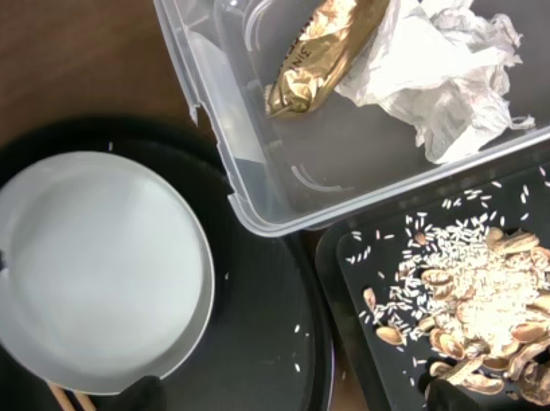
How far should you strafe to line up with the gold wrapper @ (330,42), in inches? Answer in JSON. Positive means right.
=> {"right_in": 0.9}
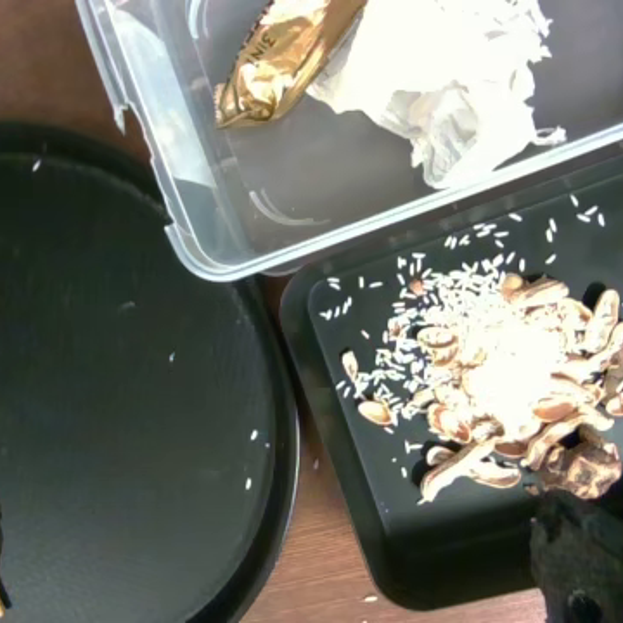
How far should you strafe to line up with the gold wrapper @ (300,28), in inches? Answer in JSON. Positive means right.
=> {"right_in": 0.7}
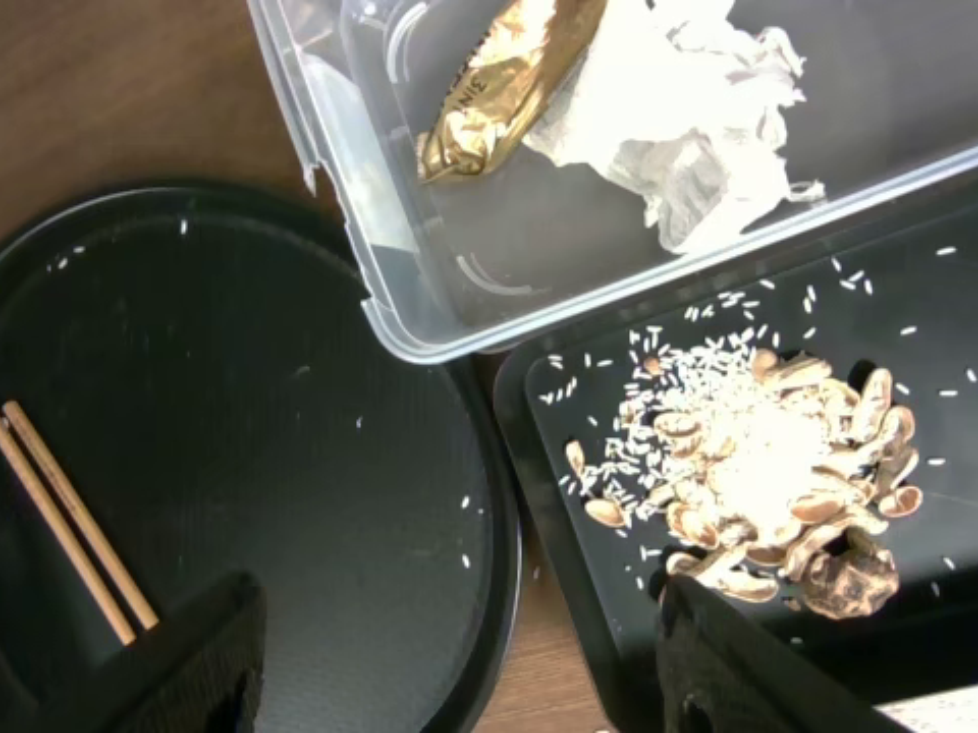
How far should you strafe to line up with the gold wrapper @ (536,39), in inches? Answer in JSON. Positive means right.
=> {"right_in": 1.3}
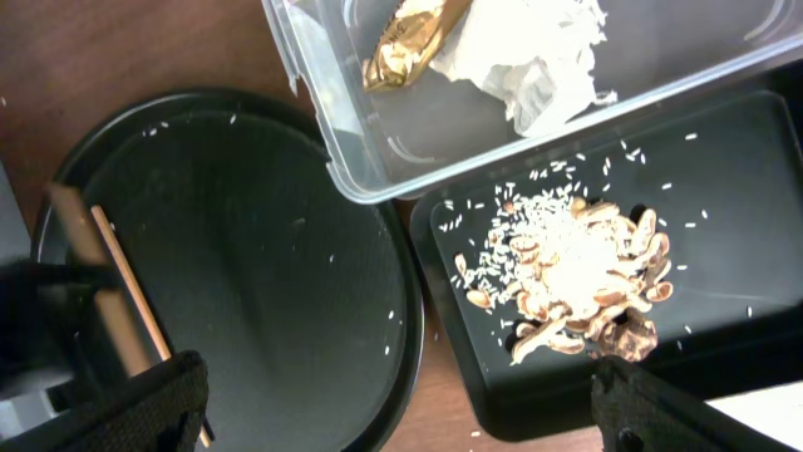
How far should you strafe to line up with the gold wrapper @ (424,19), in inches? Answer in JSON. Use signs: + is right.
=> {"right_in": 0.7}
